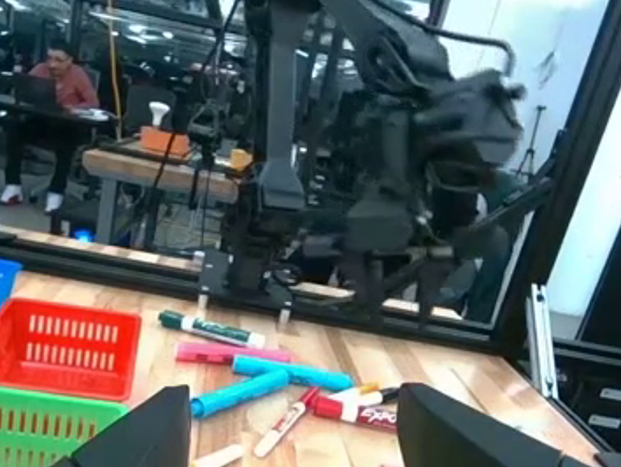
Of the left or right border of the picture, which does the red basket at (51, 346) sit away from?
right
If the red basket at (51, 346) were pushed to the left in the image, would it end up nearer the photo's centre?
no
